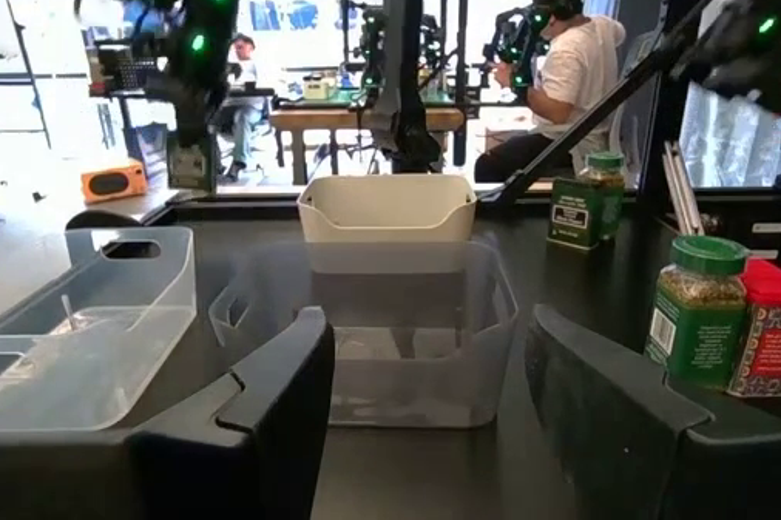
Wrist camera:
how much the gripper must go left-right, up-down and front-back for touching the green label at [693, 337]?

right 21.7 centimetres / down 12.9 centimetres / forward 22.2 centimetres

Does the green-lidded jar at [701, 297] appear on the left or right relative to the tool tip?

right

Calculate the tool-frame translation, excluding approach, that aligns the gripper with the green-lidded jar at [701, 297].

right 21.7 centimetres / down 9.8 centimetres

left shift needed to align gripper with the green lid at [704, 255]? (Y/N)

N

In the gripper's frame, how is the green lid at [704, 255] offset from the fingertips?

right 21.7 centimetres / down 6.8 centimetres / forward 23.0 centimetres

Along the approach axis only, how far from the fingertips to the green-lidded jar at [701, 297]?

22.4 centimetres

